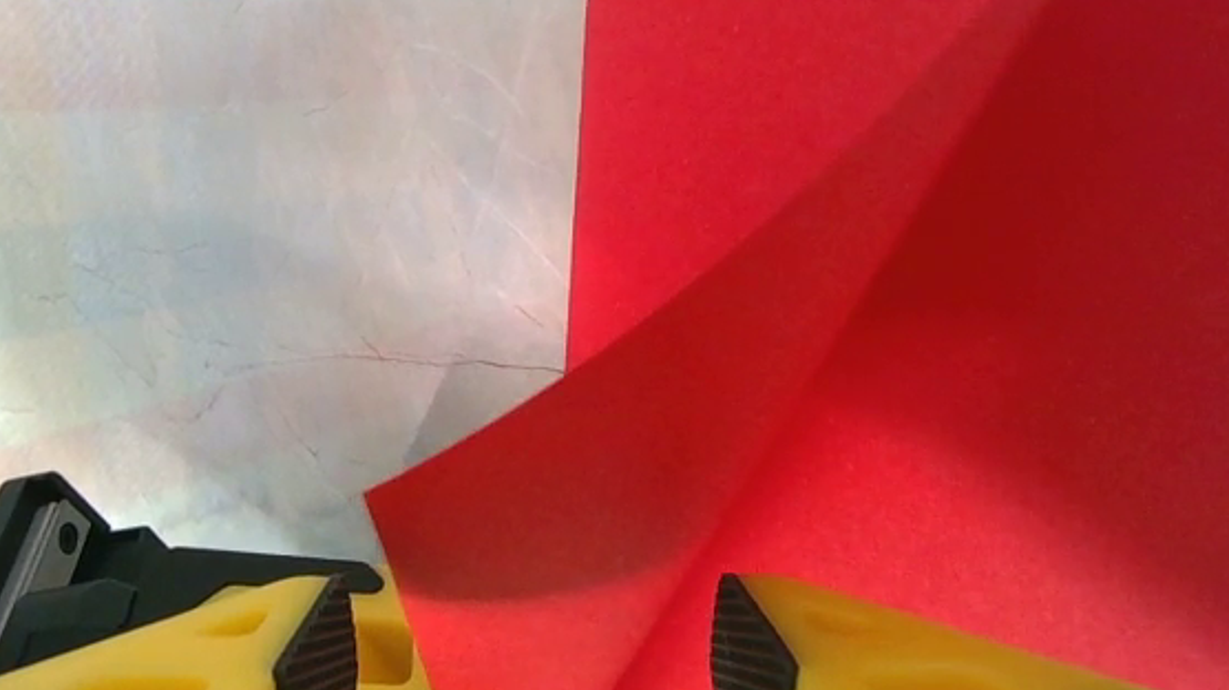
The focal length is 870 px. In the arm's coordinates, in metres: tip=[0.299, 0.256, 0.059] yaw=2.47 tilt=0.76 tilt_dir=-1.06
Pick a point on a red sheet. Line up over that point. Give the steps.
Red sheet: pixel (1002, 456)
Where the gripper would land: (702, 509)
Error right in the picture ≈ 0.034 m
Error up in the picture ≈ 0.015 m
Picture right, in the arm's axes = (cos(yaw), sin(yaw)) = (cos(2.47), sin(2.47)) = (-0.783, 0.622)
Picture up, in the arm's axes = (-sin(yaw), cos(yaw)) = (-0.622, -0.783)
Move = error right · picture right + error up · picture up = 0.034 · (-0.783, 0.622) + 0.015 · (-0.622, -0.783) = (-0.036, 0.009) m
Goal = tip + move = (0.299, 0.256) + (-0.036, 0.009) = (0.263, 0.265) m
Length of the move = √((-0.036)² + 0.009²) = 0.037 m
Already lined up (within 0.02 m)? 0.037 ≥ 0.02, so no
